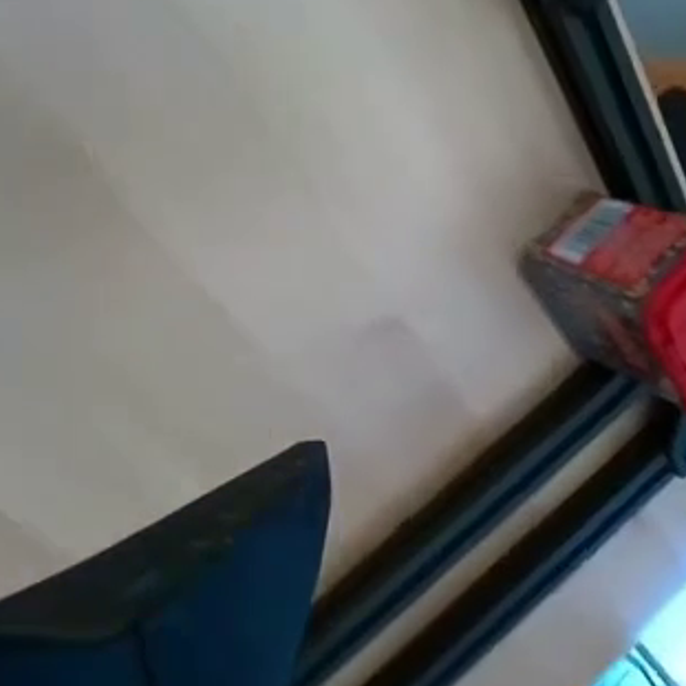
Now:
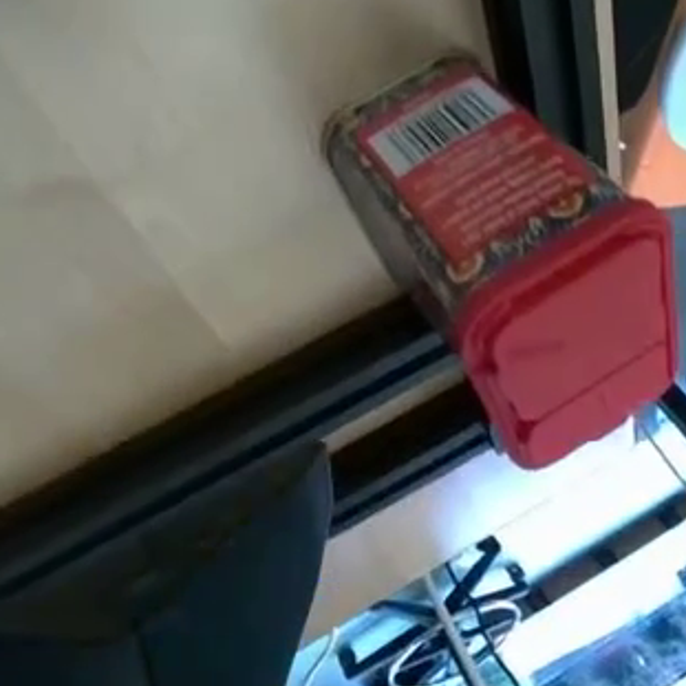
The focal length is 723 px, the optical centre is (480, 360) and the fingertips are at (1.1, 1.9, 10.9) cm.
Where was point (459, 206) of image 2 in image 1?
[621, 260]
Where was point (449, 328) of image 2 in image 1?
[632, 344]
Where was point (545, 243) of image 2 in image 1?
[679, 258]
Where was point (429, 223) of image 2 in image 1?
[606, 275]
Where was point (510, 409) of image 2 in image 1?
out of view
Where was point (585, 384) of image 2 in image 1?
out of view
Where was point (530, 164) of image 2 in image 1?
[655, 228]
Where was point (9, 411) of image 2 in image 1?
[355, 484]
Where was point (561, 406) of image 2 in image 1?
out of view
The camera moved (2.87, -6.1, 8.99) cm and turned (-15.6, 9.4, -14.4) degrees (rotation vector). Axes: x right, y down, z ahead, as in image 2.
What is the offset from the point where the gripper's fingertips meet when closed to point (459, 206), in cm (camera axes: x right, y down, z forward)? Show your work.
Same point in image 1: (621, 260)
Lens distortion: small
Without the rotation = (621, 260) rotated by (15.6, -9.4, 14.4) degrees = (554, 79)
Shift in y = 79 - 206 = -127 px
Pixels from centre = 79 - 360 = -281 px
Depth = (focal length × move down - pixels from centre × move ahead) / shift = (723 × (-6.1) - (-281) × 8.99) / (-127) = (-4410.3 - (-2526.19)) / (-127) = -1884.11 / (-127) = 14.8 cm
Right of the camera = (x - centre x) × depth / focal length = (459 - 480) × 14.8 / 723 = -0.4 cm
Down from the camera = (y - centre y) × depth / focal length = (206 - 360) × 14.8 / 723 = -3.2 cm
From the fingertips = (right, down, depth) - fingertips = (-0.4, -3.2, 14.8) - (1.1, 1.9, 10.9) = (-1.5, -5.1, 3.9) cm
Would closing now pinch that exact spot? no
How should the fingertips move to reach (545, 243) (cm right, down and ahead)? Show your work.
Same point in image 1: (679, 258)
Lens distortion: small
Without the rotation = (679, 258) rotated by (15.6, -9.4, 14.4) degrees = (610, 95)
Shift in y = 95 - 243 = -148 px
Pixels from centre = 95 - 360 = -265 px
Depth = (focal length × move down - pixels from centre × move ahead) / shift = (723 × (-6.1) - (-265) × 8.99) / (-148) = (-4410.3 - (-2382.35)) / (-148) = -2027.95 / (-148) = 13.7 cm
Right of the camera = (x - centre x) × depth / focal length = (545 - 480) × 13.7 / 723 = 1.2 cm
Down from the camera = (y - centre y) × depth / focal length = (243 - 360) × 13.7 / 723 = -2.2 cm
From the fingertips = (right, down, depth) - fingertips = (1.2, -2.2, 13.7) - (1.1, 1.9, 10.9) = (0.1, -4.1, 2.8) cm
Would closing now pinch that exact spot? no
